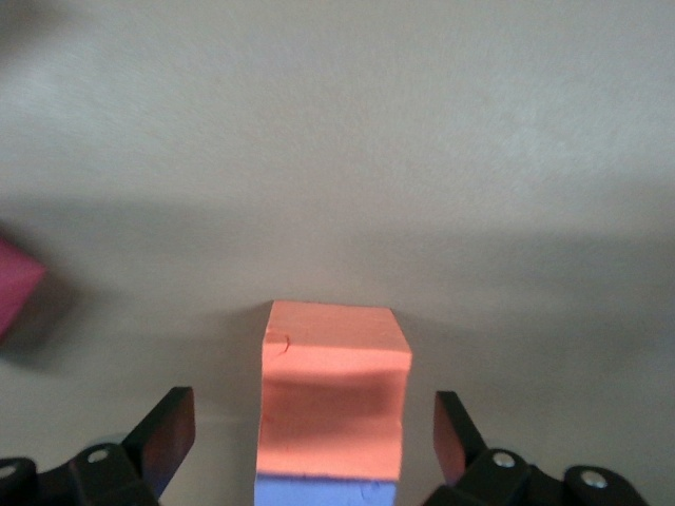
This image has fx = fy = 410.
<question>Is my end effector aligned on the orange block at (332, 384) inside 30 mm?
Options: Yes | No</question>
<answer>Yes</answer>
